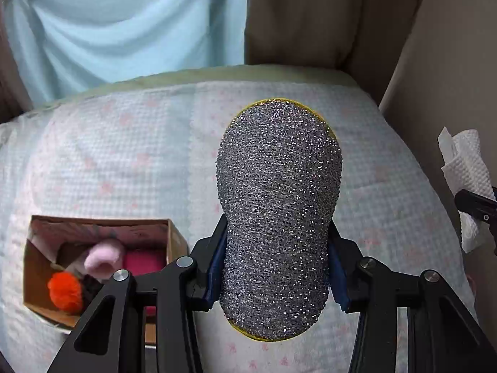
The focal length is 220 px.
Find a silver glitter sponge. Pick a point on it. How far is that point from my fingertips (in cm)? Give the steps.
Where the fingertips would meet: pixel (277, 222), depth ≈ 13.1 cm
Silver glitter sponge: pixel (280, 154), depth ≈ 9.4 cm
Forward = object depth − fingertip depth = 9.4 − 13.1 = -3.7 cm
Right of the fingertips ≈ 0.1 cm
Down from the fingertips ≈ -3.9 cm
Straight-line distance = √(forward² + right² + down²) = √((-3.7)² + 0.1² + (-3.9)²) = 5.4 cm
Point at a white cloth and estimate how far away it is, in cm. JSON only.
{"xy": [464, 170], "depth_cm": 13.9}
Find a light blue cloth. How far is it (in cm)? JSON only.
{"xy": [175, 20], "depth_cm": 67.2}
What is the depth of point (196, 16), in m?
0.690
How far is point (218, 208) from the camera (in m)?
0.384
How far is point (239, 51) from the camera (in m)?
0.829
